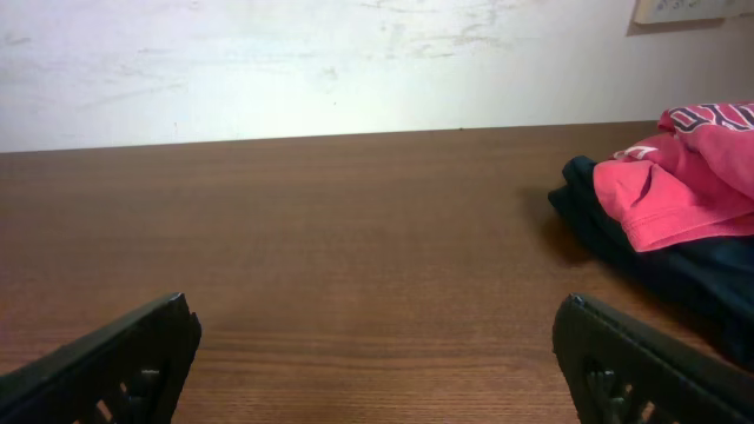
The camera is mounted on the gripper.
Which direction, left or right, aligns the end effector with the dark garment located at [698, 272]?
(A) left
(B) right

(B)

Forward gap along the gripper's pointing direction between gripper tips and the dark garment located at [698, 272]?
(A) 0.149 m
(B) 0.488 m
(C) 0.270 m

(A)

